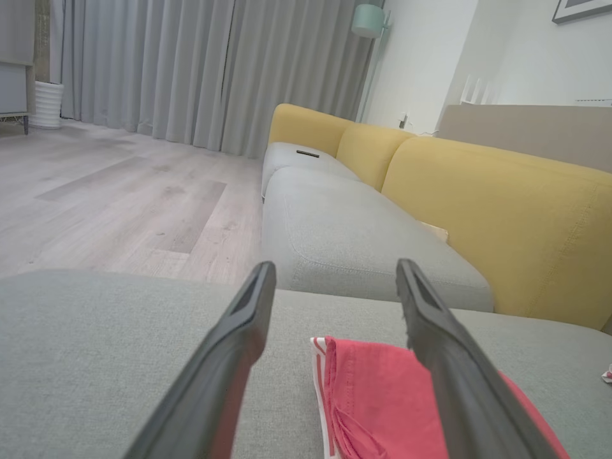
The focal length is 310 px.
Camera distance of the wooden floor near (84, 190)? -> Roughly 1.65 meters from the viewpoint.
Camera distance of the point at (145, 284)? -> Roughly 0.42 meters from the viewpoint.
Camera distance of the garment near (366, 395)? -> Roughly 0.23 meters from the viewpoint.
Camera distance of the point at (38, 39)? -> Roughly 2.59 meters from the viewpoint.
